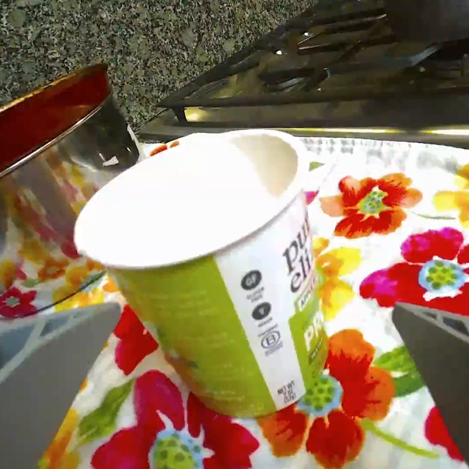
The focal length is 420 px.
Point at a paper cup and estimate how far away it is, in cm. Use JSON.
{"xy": [221, 251], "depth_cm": 11.6}
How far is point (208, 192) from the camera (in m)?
0.189
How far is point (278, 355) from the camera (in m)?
0.150
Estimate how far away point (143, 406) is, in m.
0.190
